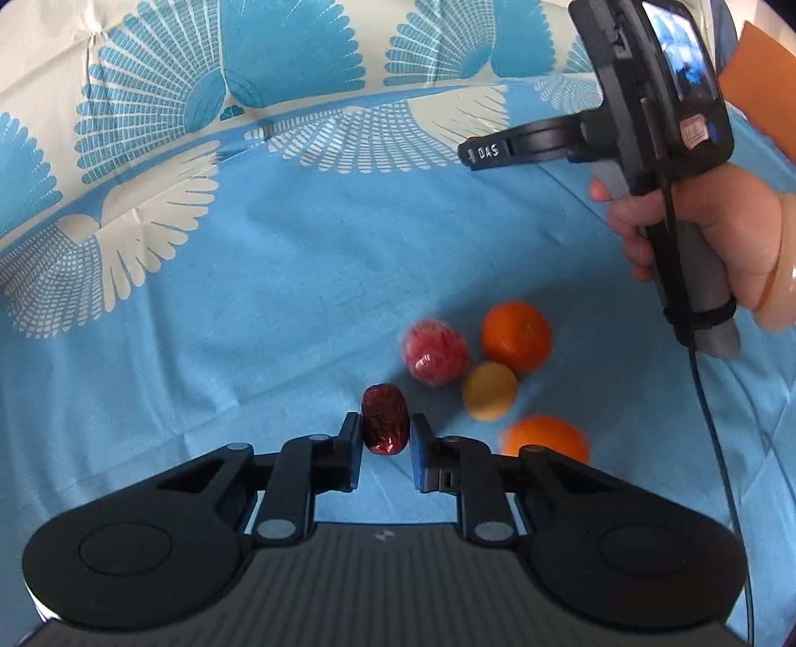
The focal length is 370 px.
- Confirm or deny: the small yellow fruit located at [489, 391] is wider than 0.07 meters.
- No
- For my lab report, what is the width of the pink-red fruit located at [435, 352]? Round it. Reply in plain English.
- roughly 0.03 meters
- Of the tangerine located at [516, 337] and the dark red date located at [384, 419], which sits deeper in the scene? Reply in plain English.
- The tangerine.
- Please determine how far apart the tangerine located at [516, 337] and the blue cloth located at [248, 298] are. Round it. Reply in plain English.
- I get 0.15 meters.
